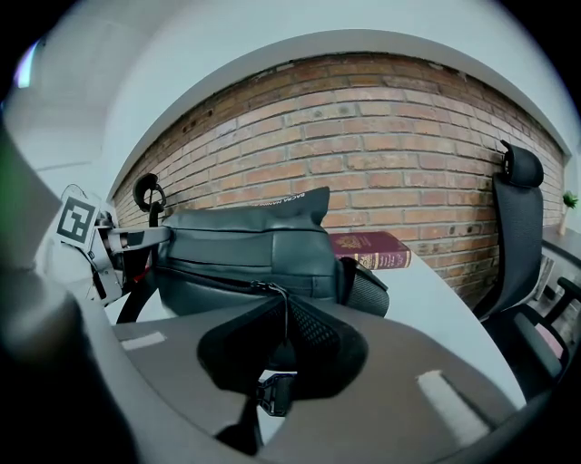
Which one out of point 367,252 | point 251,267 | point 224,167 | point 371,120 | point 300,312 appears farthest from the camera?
point 224,167

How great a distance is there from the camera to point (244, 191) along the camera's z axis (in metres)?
0.498

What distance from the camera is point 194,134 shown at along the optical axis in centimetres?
49.0

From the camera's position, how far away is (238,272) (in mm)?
128

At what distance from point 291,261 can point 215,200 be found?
1.858 ft

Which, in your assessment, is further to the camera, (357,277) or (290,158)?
(290,158)

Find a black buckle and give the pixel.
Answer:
(275,391)

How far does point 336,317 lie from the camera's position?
0.072m

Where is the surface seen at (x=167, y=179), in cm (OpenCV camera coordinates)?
(-72.2, -29.4, 61.4)

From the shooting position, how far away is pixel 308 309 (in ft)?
0.273

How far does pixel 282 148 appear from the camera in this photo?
1.370ft

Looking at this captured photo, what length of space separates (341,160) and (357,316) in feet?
1.396

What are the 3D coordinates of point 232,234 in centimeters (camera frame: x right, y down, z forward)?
(-6.6, 0.5, 14.9)

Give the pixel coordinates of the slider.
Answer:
(265, 288)

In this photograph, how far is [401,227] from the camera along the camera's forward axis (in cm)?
37.8

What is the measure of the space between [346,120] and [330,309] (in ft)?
1.612

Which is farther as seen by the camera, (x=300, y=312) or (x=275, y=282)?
(x=275, y=282)

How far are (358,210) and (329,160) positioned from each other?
183mm

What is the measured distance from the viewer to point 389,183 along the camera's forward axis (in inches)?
14.06
